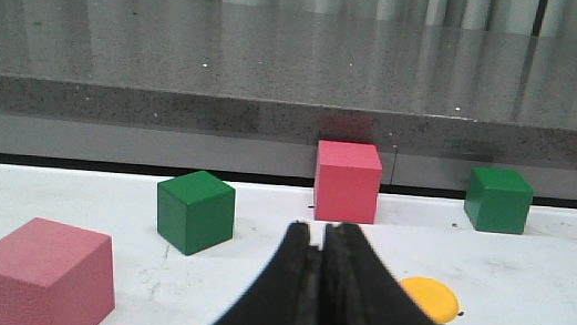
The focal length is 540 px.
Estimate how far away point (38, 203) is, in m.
0.504
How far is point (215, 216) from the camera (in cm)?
46.0
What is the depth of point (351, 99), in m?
0.593
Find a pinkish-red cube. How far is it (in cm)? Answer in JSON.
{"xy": [44, 291], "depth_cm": 31.2}
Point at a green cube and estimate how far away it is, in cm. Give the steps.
Location: (194, 202)
Endpoints: (196, 172), (196, 251)
Size in pixels = 251 − 172 = 79 px
Actual size ≈ 6.9 cm
Distance = focal length × actual size ÷ size in pixels = 540 × 6.9 ÷ 79 = 47.2 cm
